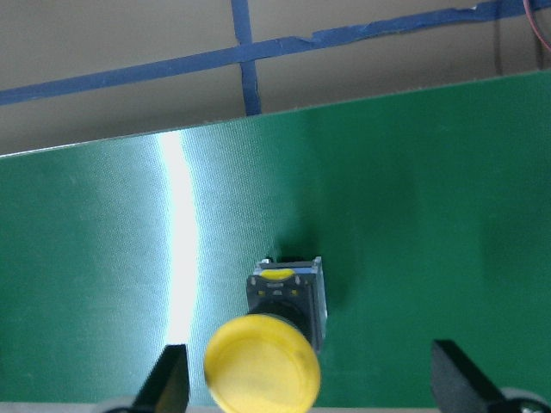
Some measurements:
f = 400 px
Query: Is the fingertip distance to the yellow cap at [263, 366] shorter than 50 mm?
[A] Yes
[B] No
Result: [A] Yes
